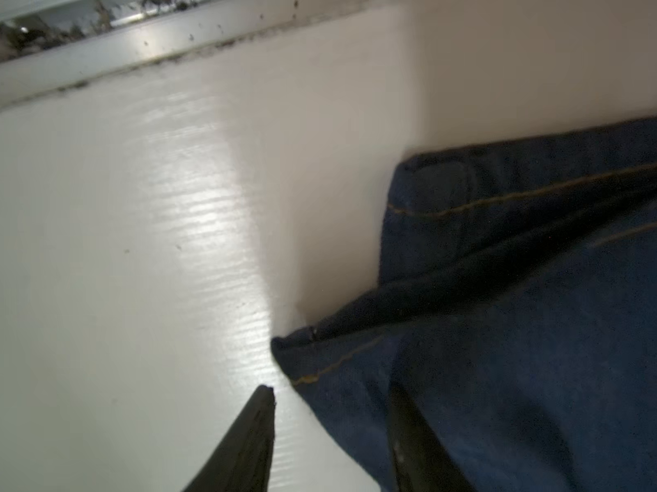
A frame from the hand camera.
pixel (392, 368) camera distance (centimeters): 9
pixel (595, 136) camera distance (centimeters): 7
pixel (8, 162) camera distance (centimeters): 7
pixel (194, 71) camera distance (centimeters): 7
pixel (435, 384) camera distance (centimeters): 9
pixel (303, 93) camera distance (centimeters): 7
